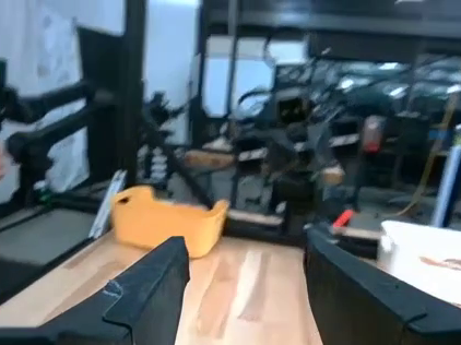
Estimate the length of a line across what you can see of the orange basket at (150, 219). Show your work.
Physical size ≈ 19.8 cm
Opposite edges: (111, 211), (221, 231)
Apparent size = √((221 - 111)² + (231 - 211)²) = 112 px
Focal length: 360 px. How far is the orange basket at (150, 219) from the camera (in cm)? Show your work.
Distance = focal length · physical size / apparent size = 360 · 19.8 / 112 = 63.6 cm
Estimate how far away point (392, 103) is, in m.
4.11
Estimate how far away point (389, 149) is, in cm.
399.6
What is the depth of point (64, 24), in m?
3.45
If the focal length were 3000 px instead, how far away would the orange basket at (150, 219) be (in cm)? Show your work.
Distance = focal length · physical size / apparent size = 3000 · 19.8 / 112 = 530.4 cm
